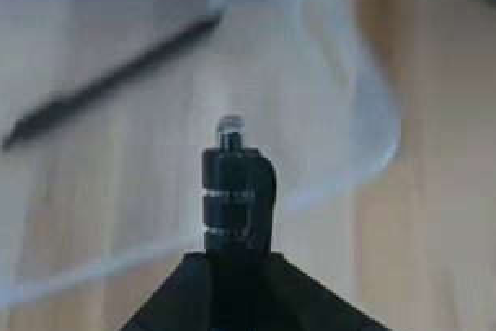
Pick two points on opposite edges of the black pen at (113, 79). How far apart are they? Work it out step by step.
Physical span ~ 14.3 cm
Opposite edges: (2, 141), (219, 22)
Span in the image = sqrt((219 - 2)**2 + (141 - 22)**2) = 247 px
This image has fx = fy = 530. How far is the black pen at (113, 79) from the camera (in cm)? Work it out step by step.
Distance = focal length * physical span / span in the image = 530 * 14.3 / 247 = 30.7 cm
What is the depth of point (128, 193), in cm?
27.9
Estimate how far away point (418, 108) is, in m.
0.32
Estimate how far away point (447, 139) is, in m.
0.32
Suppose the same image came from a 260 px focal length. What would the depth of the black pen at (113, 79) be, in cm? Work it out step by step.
Distance = focal length * physical span / span in the image = 260 * 14.3 / 247 = 15.1 cm
